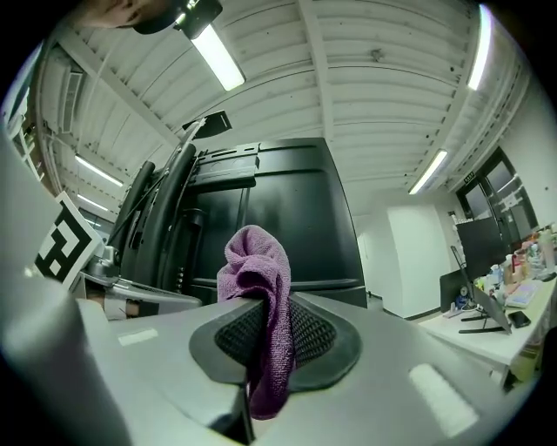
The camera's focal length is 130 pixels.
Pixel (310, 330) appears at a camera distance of 7.4 cm.
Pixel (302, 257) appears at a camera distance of 27.8 cm.
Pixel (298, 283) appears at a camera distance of 25.2 cm.
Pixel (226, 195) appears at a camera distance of 38.5 cm.
